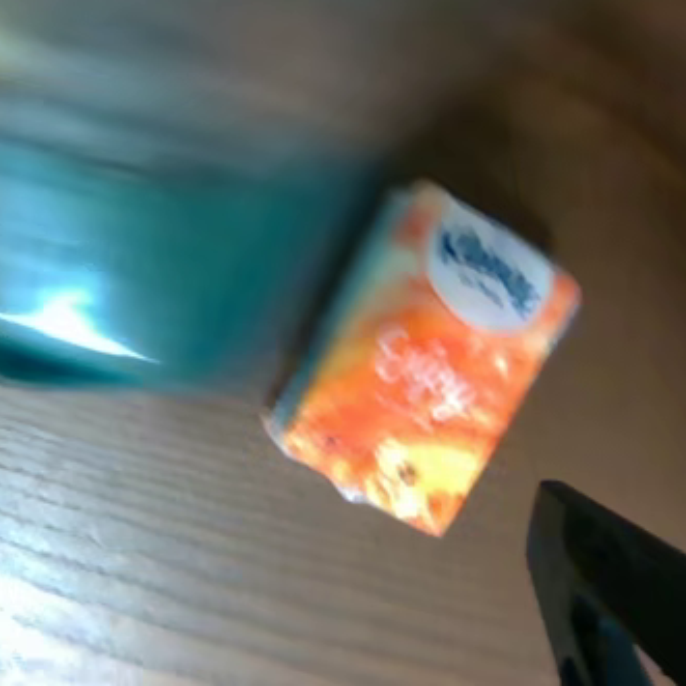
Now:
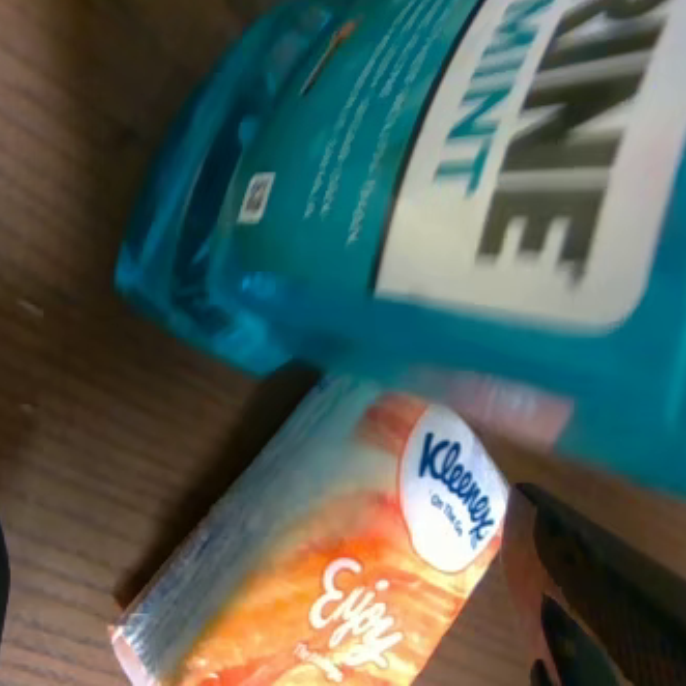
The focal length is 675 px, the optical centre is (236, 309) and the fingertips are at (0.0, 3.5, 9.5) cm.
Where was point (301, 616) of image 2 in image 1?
[371, 374]
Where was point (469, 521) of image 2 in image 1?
[508, 296]
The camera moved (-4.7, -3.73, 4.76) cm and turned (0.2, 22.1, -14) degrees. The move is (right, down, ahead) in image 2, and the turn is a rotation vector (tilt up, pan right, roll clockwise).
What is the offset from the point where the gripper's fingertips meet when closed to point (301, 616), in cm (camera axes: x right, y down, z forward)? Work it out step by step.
In image 1: (371, 374)
Lens distortion: small
Corrected for the turn = (371, 374) rotated by (-0.2, -22.1, 14) degrees = (90, 375)
Shift in y = 375 - 616 = -241 px
Pixels from centre = 375 - 309 = 66 px
Depth = (focal length × move down - pixels from centre × move ahead) / shift = (675 × (-3.73) - 66 × 4.76) / (-241) = (-2517.75 - 314.16) / (-241) = -2831.91 / (-241) = 11.8 cm
Right of the camera = (x - centre x) × depth / focal length = (301 - 236) × 11.8 / 675 = 1.1 cm
Down from the camera = (y - centre y) × depth / focal length = (616 - 309) × 11.8 / 675 = 5.4 cm
Offset = (right, down, depth) - fingertips = (1.1, 5.4, 11.8) - (0.0, 3.5, 9.5) = (1.1, 1.9, 2.3) cm
Is that point where the fingertips would close? no
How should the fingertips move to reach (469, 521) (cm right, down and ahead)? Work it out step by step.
In image 1: (508, 296)
Lens distortion: small
Corrected for the turn = (508, 296) rotated by (-0.2, -22.1, 14) degrees = (232, 330)
Shift in x = 232 - 469 = -237 px
Pixels from centre = 232 - 236 = -4 px
Depth = (focal length × move right - pixels from centre × move ahead) / shift = (675 × (-4.7) - (-4) × 4.76) / (-237) = (-3172.5 - (-19.04)) / (-237) = -3153.46 / (-237) = 13.3 cm
Right of the camera = (x - centre x) × depth / focal length = (469 - 236) × 13.3 / 675 = 4.6 cm
Down from the camera = (y - centre y) × depth / focal length = (521 - 309) × 13.3 / 675 = 4.2 cm
Offset = (right, down, depth) - fingertips = (4.6, 4.2, 13.3) - (0.0, 3.5, 9.5) = (4.6, 0.7, 3.8) cm
Is that point where the fingertips would close? no
